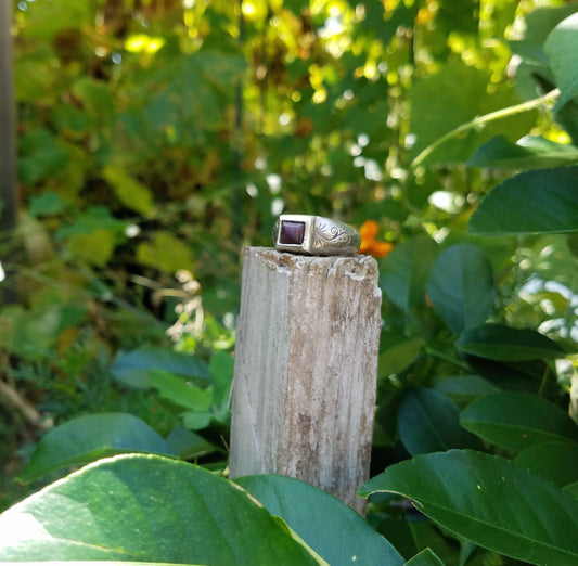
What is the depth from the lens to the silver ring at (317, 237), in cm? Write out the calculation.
Edges: (274, 232), (361, 240)
Actual size across the line of sight ≈ 2.1 cm
Apparent size = √((361 − 274)² + (240 − 232)²) = 87 px
Focal length ≈ 490 px
Distance from the camera = focal length × actual size ÷ apparent size = 490 × 2.1 ÷ 87 = 11.8 cm
